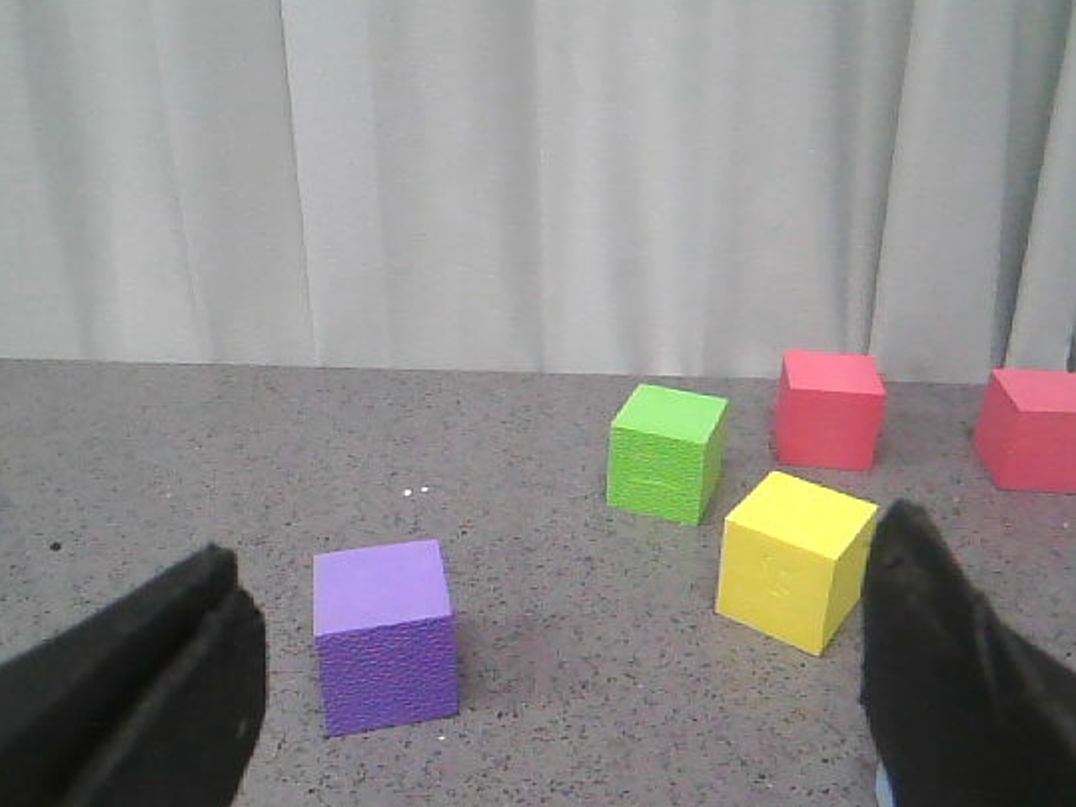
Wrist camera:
Operator: Do you know how wide the purple cube @ [382, 608] is? I need it in mm.
Robot: 59
Operator: please estimate depth for the purple cube @ [382, 608]
I need it in mm.
Robot: 439
